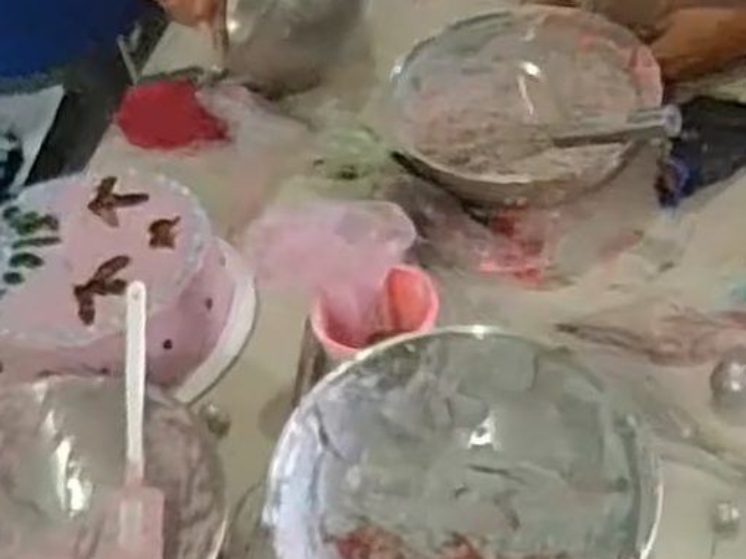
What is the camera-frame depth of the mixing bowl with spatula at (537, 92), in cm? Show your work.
Edges: (382, 105), (661, 105)
Actual span parallel to the image plane: about 25.3 cm
Span in pixels = 661 - 382 = 279 px
Focal length: about 1030 px
Depth = focal length * actual span / span in pixels = 1030 * 25.3 / 279 = 93.4 cm
